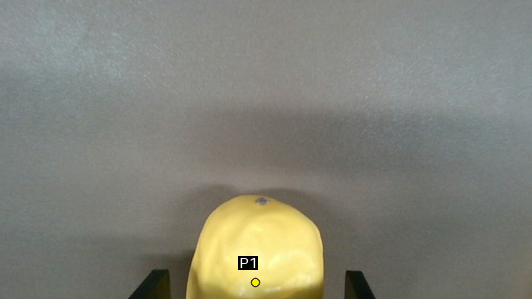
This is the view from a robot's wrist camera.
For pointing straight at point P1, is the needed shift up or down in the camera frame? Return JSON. {"result": "up"}
